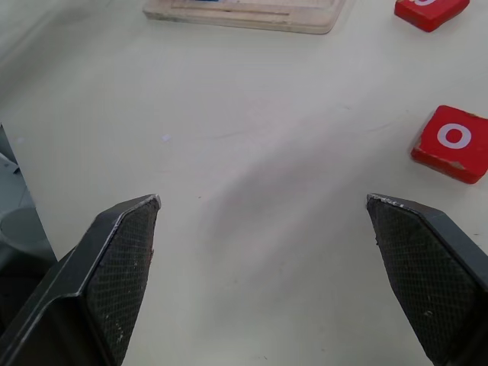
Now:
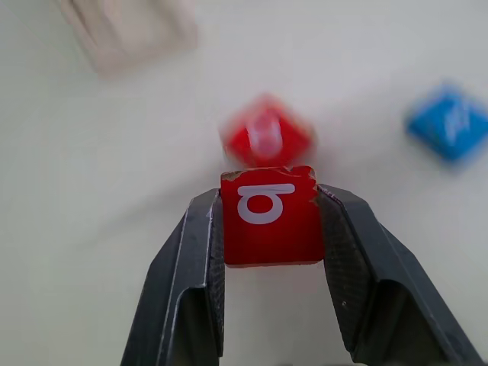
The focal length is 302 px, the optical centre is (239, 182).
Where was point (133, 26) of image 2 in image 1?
[290, 72]
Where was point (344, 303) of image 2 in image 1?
on the gripper
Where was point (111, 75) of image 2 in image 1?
[294, 120]
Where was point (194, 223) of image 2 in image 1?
on the gripper
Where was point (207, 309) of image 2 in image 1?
on the gripper
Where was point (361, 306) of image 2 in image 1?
on the gripper
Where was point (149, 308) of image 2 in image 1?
on the gripper
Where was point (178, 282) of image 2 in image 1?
on the gripper
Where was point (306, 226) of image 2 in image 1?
out of view
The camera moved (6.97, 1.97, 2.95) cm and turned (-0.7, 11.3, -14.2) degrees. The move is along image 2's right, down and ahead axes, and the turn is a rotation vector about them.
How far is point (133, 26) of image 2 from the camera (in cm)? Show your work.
Match in image 1: (290, 72)
Lens distortion: small
Corrected for the turn = (290, 72) rotated by (0.7, -11.3, 14.2) degrees = (256, 79)
Disparity in x = 256 - 133 = 123 px
Pixels from centre = 256 - 239 = 17 px
Depth = (focal length * move right - pixels from centre * move ahead) / disparity = (302 * 6.97 - 17 * 2.95) / 123 = (2104.94 - 50.15) / 123 = 2054.79 / 123 = 16.7 cm
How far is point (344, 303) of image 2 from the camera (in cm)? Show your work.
Match in image 1: it moves with the camera, so can't triangulate
Depth by eye: about 7.2 cm
